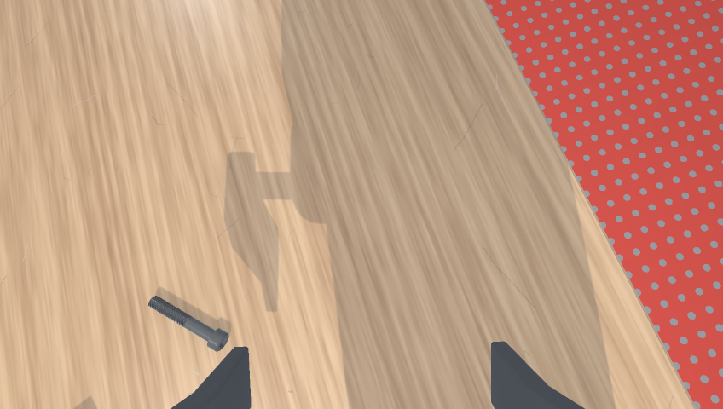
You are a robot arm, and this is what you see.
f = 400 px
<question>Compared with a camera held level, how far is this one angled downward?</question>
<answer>75°</answer>
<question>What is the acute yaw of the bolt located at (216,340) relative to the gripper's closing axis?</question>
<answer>28°</answer>
